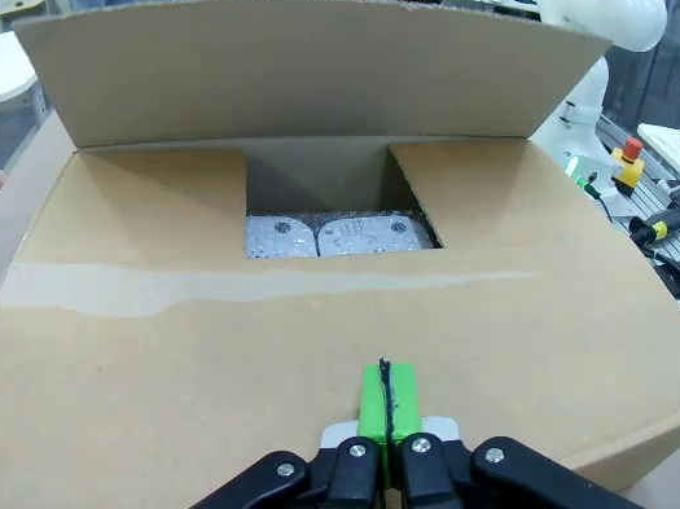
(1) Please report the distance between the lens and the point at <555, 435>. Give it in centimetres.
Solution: 15.6 centimetres
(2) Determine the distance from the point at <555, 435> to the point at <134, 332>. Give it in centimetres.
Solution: 17.1 centimetres
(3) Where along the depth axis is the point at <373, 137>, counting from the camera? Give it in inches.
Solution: 12.7 inches
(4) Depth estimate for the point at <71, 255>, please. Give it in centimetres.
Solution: 20.7 centimetres
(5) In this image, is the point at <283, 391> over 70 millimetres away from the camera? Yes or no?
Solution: yes
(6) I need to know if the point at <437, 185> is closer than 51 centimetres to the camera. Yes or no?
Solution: yes
